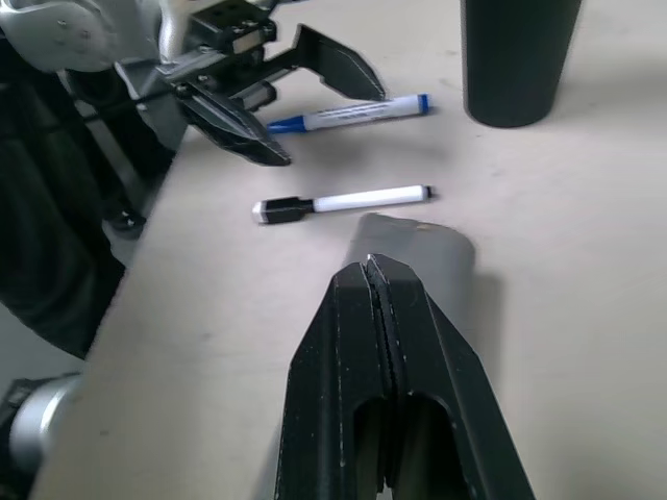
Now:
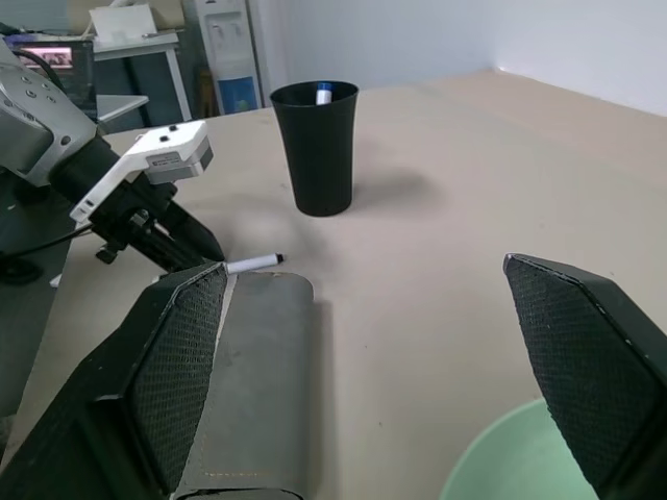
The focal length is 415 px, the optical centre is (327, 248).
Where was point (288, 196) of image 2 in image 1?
[451, 94]
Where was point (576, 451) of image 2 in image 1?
on the gripper
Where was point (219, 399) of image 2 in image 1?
hidden
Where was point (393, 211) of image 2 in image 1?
[626, 129]
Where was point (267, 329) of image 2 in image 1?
hidden
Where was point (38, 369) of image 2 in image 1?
[122, 300]
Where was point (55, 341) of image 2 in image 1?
[145, 267]
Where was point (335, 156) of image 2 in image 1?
[543, 29]
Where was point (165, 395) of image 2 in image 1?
on the gripper
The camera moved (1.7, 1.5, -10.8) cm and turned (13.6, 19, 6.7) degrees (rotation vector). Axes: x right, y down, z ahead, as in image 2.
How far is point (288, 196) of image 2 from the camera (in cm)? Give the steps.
Match in image 1: (451, 94)
Lens distortion: small
Without the rotation = (451, 94) rotated by (-13.6, -19, -6.7) degrees = (295, 198)
Disparity in x = 295 - 288 = 7 px, too small to triangulate
Estimated depth: about 46.0 cm
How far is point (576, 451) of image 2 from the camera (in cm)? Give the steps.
Match in image 1: it moves with the camera, so can't triangulate
Estimated depth: about 7.4 cm
